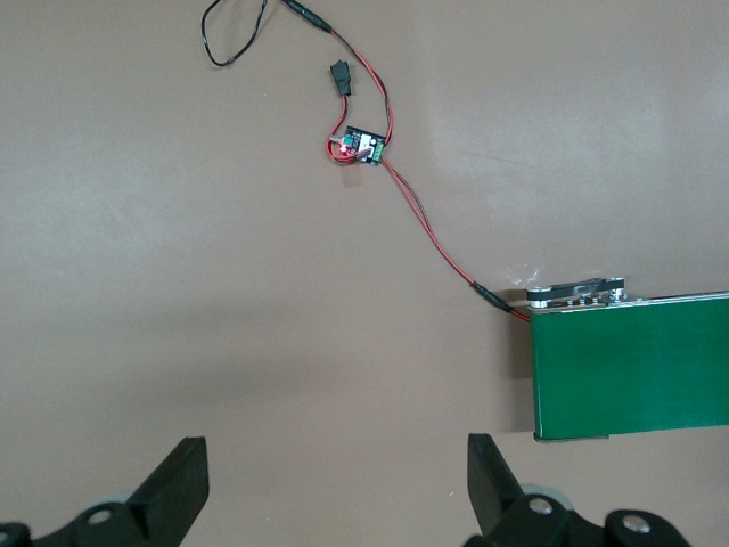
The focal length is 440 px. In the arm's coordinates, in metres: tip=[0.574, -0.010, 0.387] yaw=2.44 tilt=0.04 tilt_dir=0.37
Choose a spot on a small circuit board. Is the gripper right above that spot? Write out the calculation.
Small circuit board: at (355, 141)
Where the gripper would land: (366, 288)
Gap right in the image ≈ -0.009 m
Gap up in the image ≈ 0.177 m
Image right, in the arm's axes = (cos(yaw), sin(yaw)) = (cos(2.44), sin(2.44)) = (-0.764, 0.645)
Image up, in the arm's axes = (-sin(yaw), cos(yaw)) = (-0.645, -0.764)
Move = gap right · image right + gap up · image up = -0.009 · (-0.764, 0.645) + 0.177 · (-0.645, -0.764) = (-0.107, -0.141) m
Goal = tip + move = (0.574, -0.010) + (-0.107, -0.141) = (0.467, -0.151) m
Distance to move = √((-0.107)² + (-0.141)²) = 0.177 m
Lined up (within 0.02 m)? 0.177 ≥ 0.02, so no
